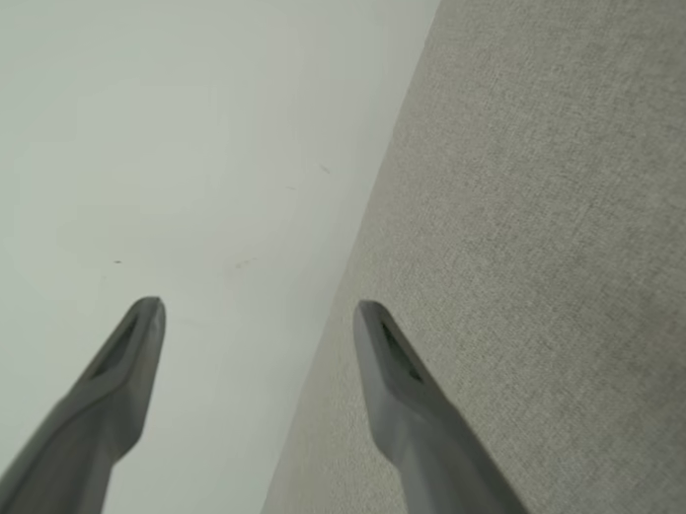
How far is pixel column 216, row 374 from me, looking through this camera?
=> Somewhere near 29.0 inches.
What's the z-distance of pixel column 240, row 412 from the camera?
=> That's 30.8 inches.
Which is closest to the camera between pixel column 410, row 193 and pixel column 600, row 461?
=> Pixel column 600, row 461 is the nearer one.
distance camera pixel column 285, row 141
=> Approximately 22.7 inches.
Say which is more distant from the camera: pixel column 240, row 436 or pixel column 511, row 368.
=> I'd go with pixel column 240, row 436.
